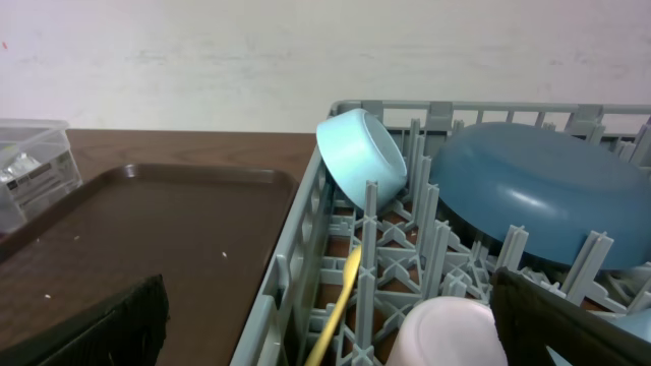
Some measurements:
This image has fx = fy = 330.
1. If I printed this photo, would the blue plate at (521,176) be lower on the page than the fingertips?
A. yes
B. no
B
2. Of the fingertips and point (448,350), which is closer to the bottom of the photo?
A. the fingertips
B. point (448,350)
B
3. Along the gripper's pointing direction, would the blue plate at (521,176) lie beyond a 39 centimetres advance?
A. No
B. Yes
A
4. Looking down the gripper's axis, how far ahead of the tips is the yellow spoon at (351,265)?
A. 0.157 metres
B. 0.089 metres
A
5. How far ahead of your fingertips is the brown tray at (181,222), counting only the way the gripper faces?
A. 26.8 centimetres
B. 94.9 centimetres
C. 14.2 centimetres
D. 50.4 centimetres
A
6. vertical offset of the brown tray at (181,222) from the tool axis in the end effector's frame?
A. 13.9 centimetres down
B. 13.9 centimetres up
A
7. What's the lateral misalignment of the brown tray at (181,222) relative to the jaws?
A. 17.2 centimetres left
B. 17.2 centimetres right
A
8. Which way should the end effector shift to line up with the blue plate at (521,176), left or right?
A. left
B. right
B
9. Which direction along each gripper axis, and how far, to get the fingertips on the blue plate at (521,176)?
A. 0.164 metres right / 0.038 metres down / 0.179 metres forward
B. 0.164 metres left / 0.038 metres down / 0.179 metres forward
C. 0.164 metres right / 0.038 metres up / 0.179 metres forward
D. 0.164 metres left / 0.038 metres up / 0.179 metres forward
A
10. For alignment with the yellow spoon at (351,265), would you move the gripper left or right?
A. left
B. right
B
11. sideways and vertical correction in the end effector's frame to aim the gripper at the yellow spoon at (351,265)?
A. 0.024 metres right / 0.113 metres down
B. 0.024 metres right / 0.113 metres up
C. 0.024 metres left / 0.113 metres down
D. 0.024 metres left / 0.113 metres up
A
